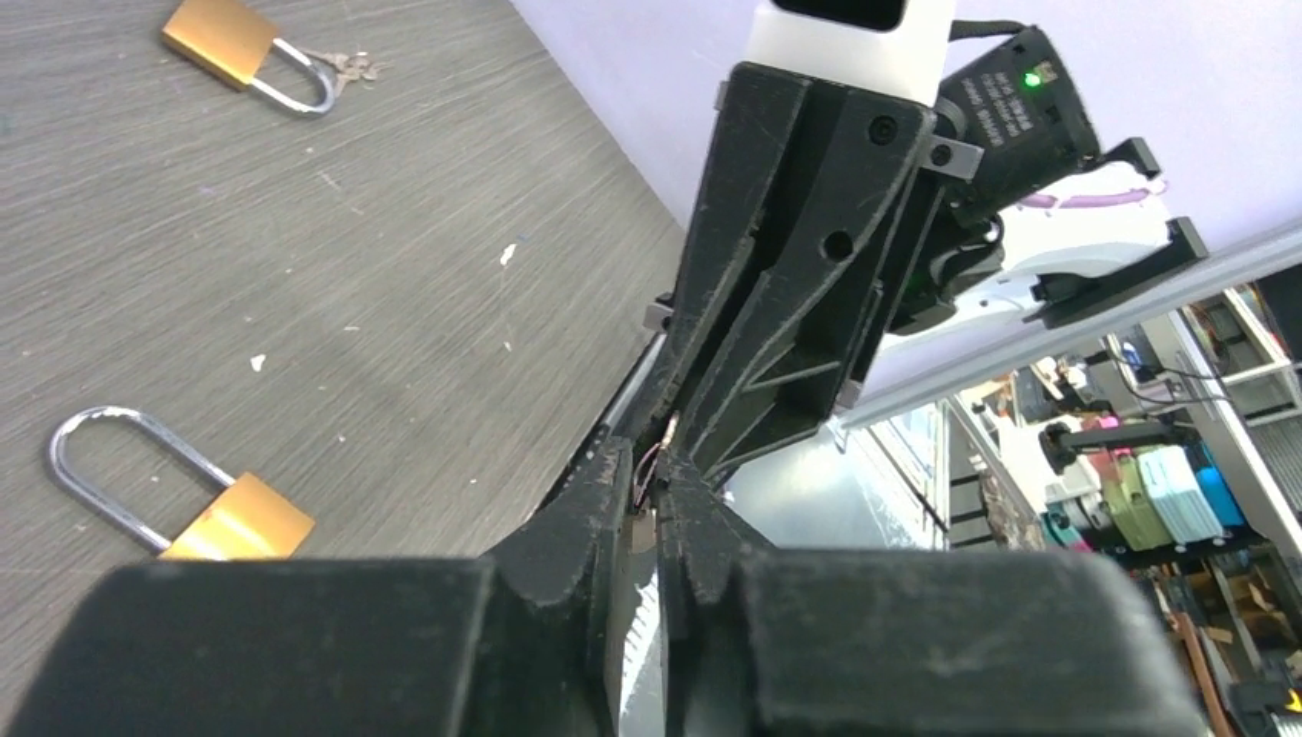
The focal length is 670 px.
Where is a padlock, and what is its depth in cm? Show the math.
Pixel: (251, 528)
Opposite edges: (146, 545), (198, 453)
Span in the image = √((198 - 146)² + (545 - 453)²) = 106 px
True span ≈ 4.8 cm
Distance from the camera = focal length · true span / span in the image = 670 · 4.8 / 106 = 30.3 cm
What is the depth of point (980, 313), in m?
0.49
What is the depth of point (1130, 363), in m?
0.88
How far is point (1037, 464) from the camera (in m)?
1.41
